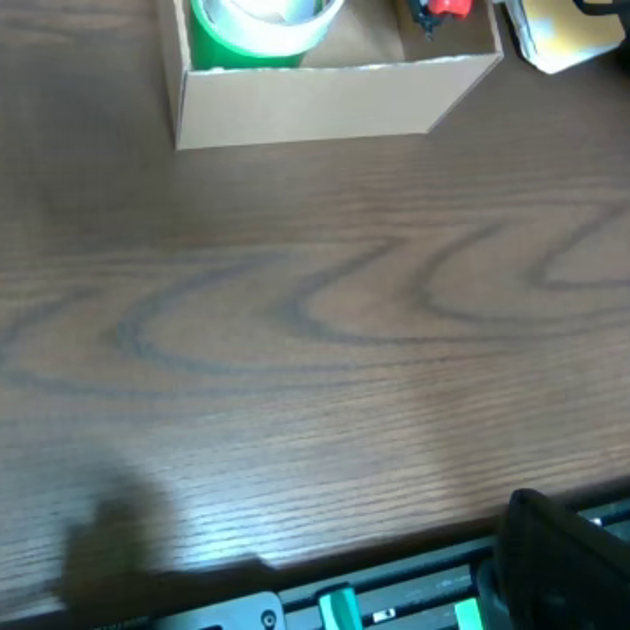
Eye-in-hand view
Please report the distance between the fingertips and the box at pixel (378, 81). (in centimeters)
roughly 30.9 cm
